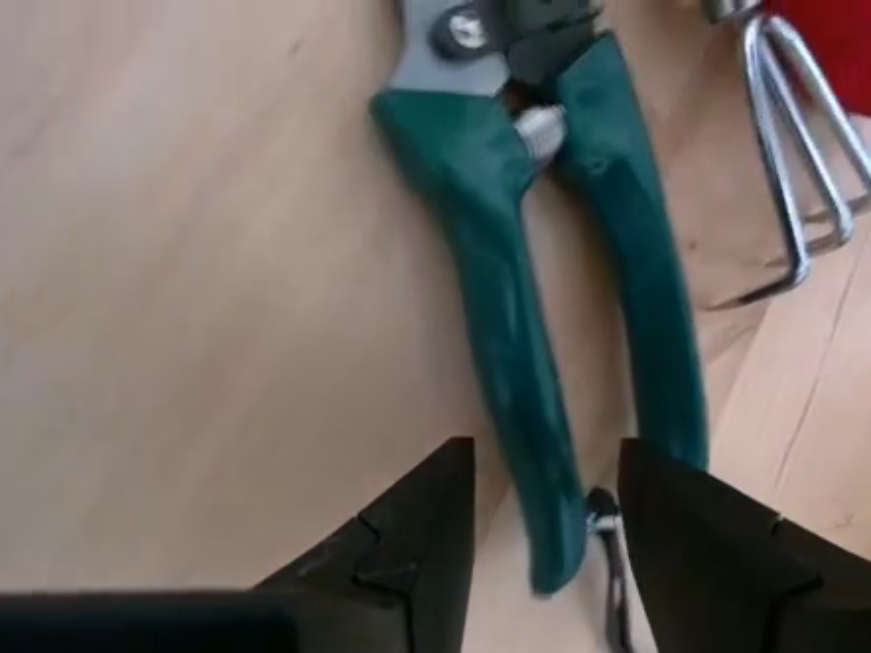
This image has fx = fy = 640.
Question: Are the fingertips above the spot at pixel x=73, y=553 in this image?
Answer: yes

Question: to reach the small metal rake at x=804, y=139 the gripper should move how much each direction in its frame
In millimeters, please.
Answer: right by 62, up by 53, forward by 61

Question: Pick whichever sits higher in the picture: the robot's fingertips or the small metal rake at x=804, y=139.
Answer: the small metal rake at x=804, y=139

